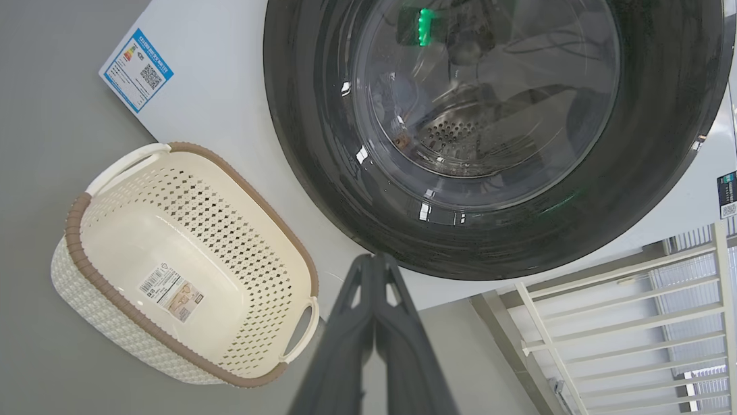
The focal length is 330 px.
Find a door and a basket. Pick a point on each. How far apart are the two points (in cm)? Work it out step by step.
Door: pixel (661, 138), depth: about 31.1 cm
Basket: pixel (77, 220), depth: about 27.7 cm
Gap across the image: about 54.5 cm
Depth gap = 31.1 - 27.7 = 3.4 cm
Straight-line distance = sqrt(gap across the image^2 + depth gap^2) = sqrt(54.5^2 + 3.4^2) = 54.6 cm
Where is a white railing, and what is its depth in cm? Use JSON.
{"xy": [626, 320], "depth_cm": 129.0}
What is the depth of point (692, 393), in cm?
118.5
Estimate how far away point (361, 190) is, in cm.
41.9
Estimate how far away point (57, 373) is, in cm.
31.5
